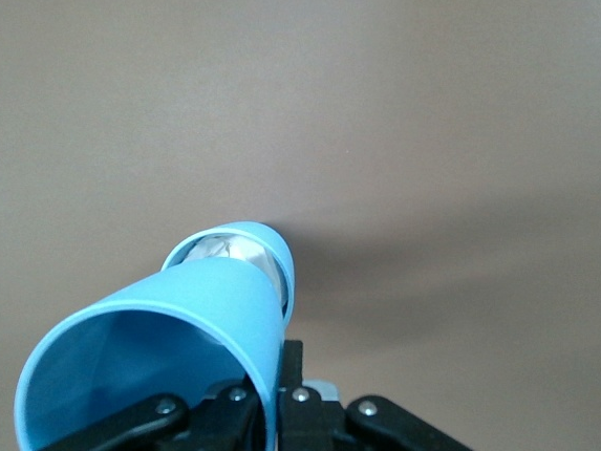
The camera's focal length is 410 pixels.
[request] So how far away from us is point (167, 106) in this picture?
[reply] 324 mm.
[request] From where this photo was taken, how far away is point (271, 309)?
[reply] 159 mm.
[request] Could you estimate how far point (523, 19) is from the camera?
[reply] 300 mm.
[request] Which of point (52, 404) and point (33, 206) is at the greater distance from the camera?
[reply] Point (33, 206).
